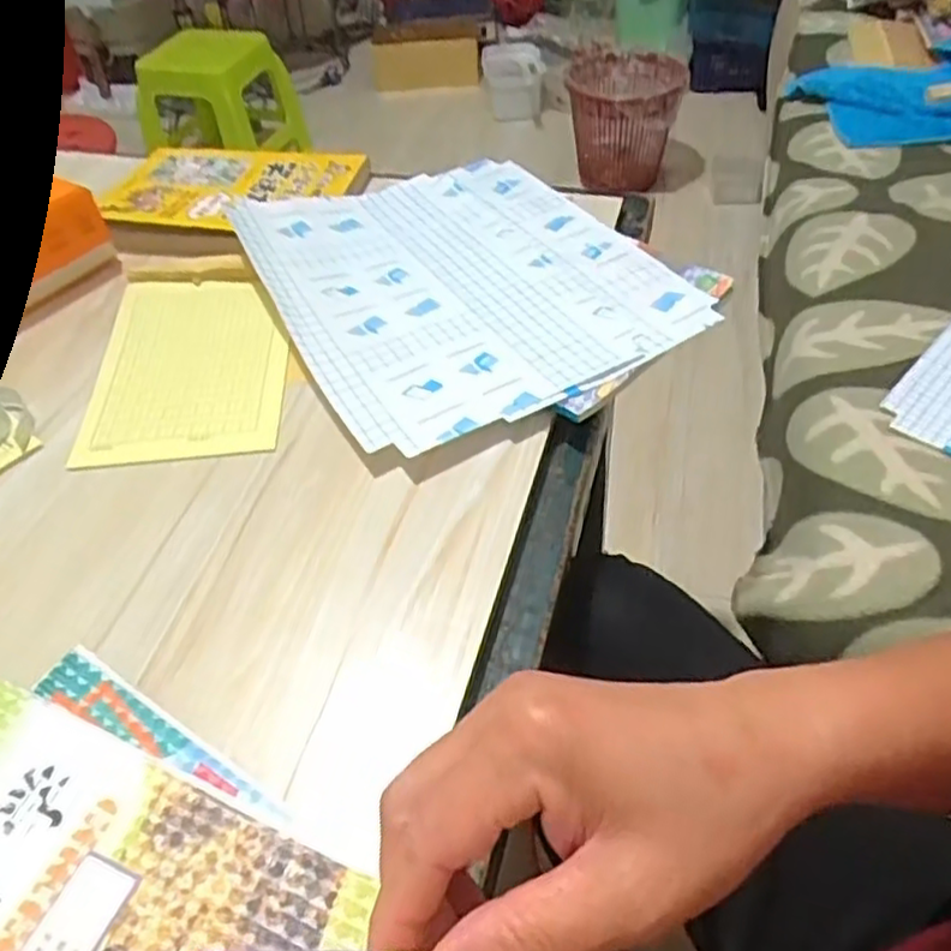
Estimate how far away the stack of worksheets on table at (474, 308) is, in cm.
56.5
